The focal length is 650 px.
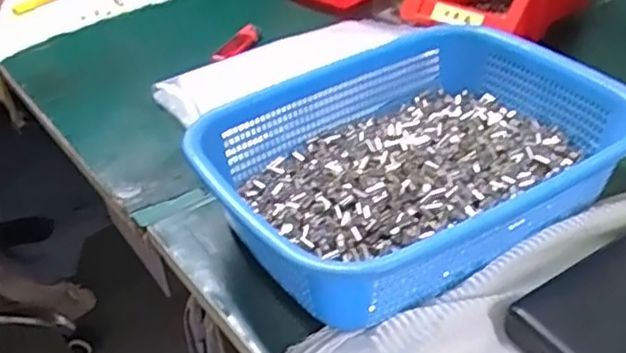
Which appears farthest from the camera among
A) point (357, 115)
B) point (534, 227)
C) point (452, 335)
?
point (357, 115)

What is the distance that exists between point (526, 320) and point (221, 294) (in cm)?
19.0

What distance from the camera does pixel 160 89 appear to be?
62.3 cm

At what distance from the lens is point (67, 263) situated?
129.5 centimetres

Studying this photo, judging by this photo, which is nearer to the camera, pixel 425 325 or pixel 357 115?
pixel 425 325

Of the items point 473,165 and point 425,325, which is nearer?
point 425,325

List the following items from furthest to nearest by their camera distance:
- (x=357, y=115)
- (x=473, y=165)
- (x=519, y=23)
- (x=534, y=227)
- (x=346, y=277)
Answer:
(x=519, y=23) > (x=357, y=115) > (x=473, y=165) > (x=534, y=227) > (x=346, y=277)

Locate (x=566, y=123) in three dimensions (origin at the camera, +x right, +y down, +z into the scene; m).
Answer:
(0.192, -0.040, 0.507)

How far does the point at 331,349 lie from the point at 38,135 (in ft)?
2.422

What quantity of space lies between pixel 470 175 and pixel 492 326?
116 mm

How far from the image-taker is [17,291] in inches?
52.04

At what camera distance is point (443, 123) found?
1.686 feet

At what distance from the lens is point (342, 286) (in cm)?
35.4

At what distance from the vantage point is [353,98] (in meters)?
0.535

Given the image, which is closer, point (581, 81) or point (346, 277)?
point (346, 277)

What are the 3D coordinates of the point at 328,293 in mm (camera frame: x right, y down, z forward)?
(8, 65, 364)

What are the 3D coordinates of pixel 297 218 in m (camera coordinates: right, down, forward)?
(-0.011, 0.029, 0.444)

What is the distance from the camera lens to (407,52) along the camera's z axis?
1.795ft

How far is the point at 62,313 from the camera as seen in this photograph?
1337mm

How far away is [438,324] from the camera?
387 mm

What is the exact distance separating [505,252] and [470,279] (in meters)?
0.031

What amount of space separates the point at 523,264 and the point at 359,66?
208mm

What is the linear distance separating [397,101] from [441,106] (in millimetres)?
37
